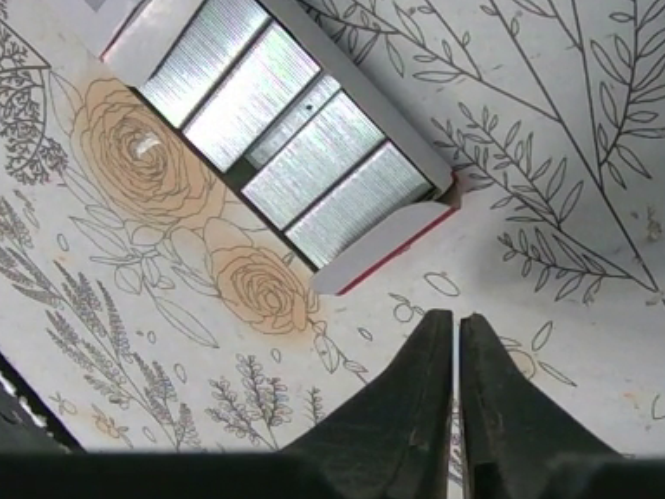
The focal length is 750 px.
**Is the spot at (168, 25) further back in the scene than the spot at (245, 347)?
a: Yes
b: No**
b

**Camera distance of the spot at (4, 80)?
a: 9 centimetres
b: 87 centimetres
c: 41 centimetres
d: 19 centimetres**
d

**Check if the spot at (187, 21) is closer to camera than the spot at (594, 18).
a: Yes
b: No**
b

**The spot at (535, 349) — depth?
a: 16 centimetres
b: 11 centimetres
c: 8 centimetres
d: 6 centimetres**
a

